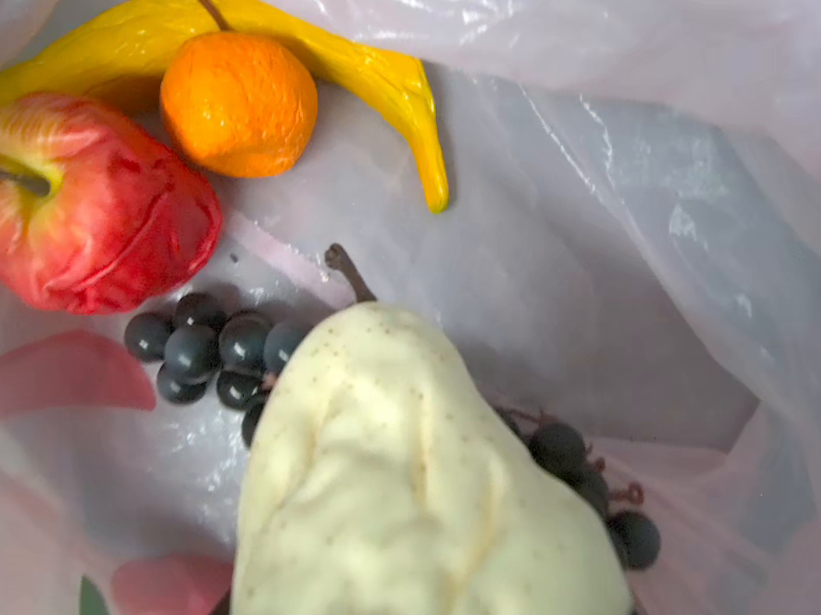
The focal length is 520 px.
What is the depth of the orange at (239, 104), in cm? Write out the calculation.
Physical span: about 5.0 cm
Opposite edges: (160, 94), (316, 114)
Span in the image = sqrt((316 - 160)^2 + (114 - 94)^2) = 157 px
Distance from the camera = focal length * physical span / span in the image = 520 * 5.0 / 157 = 16.6 cm
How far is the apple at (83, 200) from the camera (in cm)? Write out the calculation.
Physical span: about 5.8 cm
Opposite edges: (11, 289), (143, 128)
Span in the image = sqrt((143 - 11)^2 + (289 - 128)^2) = 208 px
Distance from the camera = focal length * physical span / span in the image = 520 * 5.8 / 208 = 14.5 cm
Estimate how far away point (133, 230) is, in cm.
15.2
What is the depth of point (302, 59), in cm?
19.8
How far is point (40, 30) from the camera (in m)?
0.175
